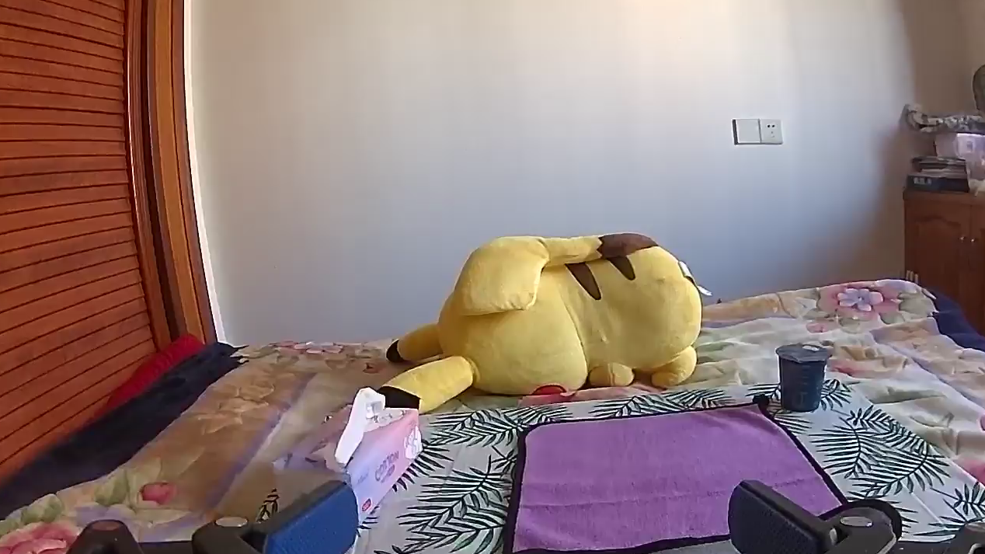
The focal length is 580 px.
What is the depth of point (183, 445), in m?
0.61
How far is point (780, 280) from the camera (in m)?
1.83
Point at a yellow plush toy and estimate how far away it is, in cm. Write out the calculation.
Location: (573, 319)
Edge pixels: (438, 317), (702, 313)
Span in the image = √((702 - 438)² + (317 - 313)²) = 264 px
Physical span ≈ 37.8 cm
Depth = focal length · physical span / span in the image = 580 · 37.8 / 264 = 83.0 cm
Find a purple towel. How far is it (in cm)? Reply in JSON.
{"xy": [659, 475], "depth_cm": 52.0}
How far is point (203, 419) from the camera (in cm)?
67.9
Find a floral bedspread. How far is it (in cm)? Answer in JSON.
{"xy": [931, 374], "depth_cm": 73.1}
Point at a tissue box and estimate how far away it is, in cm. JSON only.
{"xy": [379, 451], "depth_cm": 50.7}
